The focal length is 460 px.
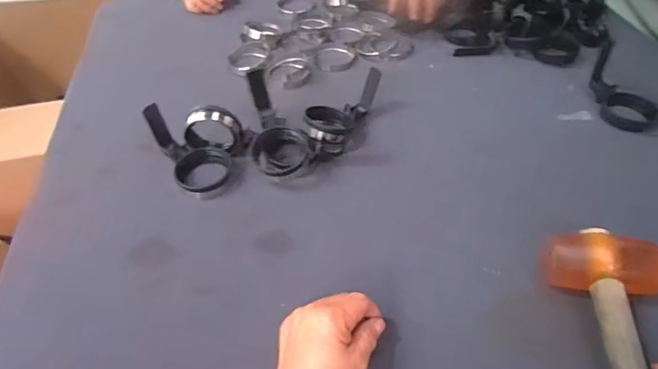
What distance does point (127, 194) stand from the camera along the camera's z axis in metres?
0.545

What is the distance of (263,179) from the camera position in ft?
1.895

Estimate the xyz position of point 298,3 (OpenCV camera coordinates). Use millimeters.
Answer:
(-60, -350, 886)

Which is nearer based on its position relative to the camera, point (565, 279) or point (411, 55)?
point (565, 279)

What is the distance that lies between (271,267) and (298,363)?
15.4cm

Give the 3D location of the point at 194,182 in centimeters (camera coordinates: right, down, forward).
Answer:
(-16.9, -0.3, 57.4)

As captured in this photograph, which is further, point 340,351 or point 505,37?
point 505,37

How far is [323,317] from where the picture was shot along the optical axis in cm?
38.4

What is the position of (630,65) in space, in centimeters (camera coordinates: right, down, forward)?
(51.5, -20.3, 78.2)

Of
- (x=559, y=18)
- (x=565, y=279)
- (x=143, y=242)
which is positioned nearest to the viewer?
(x=565, y=279)

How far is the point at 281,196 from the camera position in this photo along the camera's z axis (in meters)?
0.570

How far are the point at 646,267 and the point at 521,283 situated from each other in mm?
112

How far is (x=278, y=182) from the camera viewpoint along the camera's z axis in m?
0.580

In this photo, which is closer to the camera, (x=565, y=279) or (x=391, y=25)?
(x=565, y=279)

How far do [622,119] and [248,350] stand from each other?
0.578 m

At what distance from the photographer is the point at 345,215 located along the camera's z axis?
1.829 ft

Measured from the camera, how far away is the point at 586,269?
17.68 inches

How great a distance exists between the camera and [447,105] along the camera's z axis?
693 mm

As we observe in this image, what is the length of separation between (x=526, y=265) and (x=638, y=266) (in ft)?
0.325

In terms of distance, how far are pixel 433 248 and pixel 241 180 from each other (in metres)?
0.249

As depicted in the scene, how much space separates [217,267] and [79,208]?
0.173 metres

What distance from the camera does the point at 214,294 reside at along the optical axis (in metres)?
0.492

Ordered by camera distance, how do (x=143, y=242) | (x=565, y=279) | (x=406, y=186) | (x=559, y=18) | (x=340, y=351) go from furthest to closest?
(x=559, y=18) → (x=406, y=186) → (x=143, y=242) → (x=565, y=279) → (x=340, y=351)
